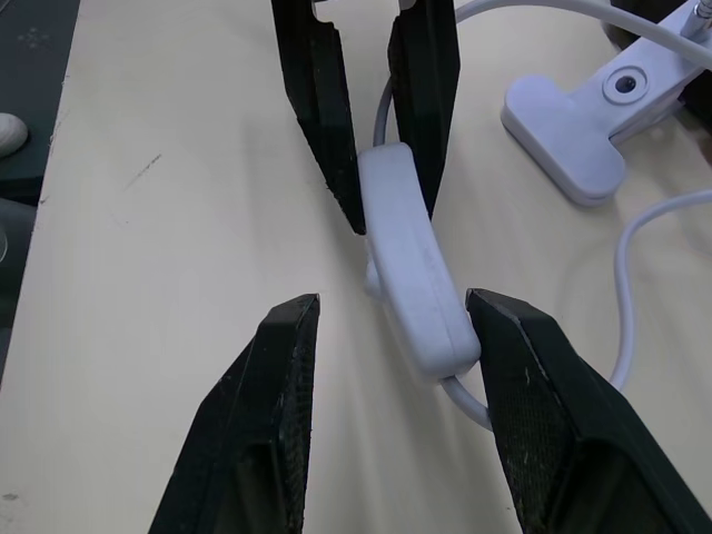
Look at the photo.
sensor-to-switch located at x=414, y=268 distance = 92 mm
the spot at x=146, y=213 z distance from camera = 186 mm
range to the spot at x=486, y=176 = 211 mm
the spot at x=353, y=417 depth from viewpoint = 160 mm
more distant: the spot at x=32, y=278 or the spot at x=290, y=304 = the spot at x=32, y=278
